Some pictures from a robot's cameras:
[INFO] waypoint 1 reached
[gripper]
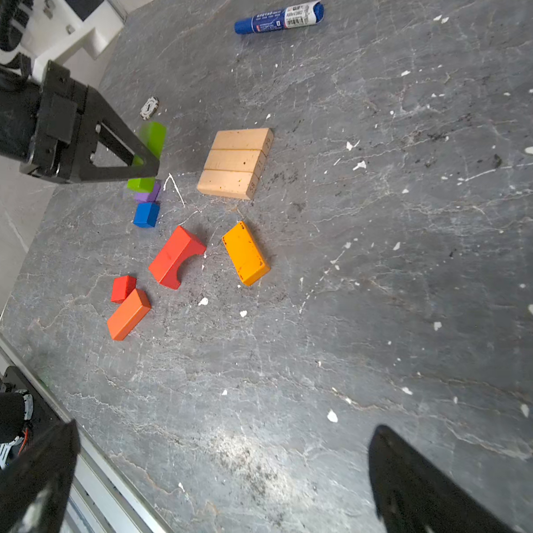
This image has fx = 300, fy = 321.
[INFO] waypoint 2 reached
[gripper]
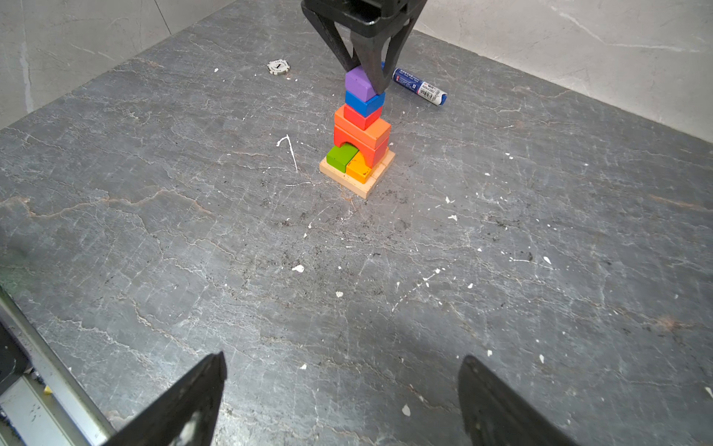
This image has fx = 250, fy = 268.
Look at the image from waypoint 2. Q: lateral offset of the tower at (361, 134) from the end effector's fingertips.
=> Should be 2.6 cm right.
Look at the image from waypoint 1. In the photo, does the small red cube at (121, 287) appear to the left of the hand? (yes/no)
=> Yes
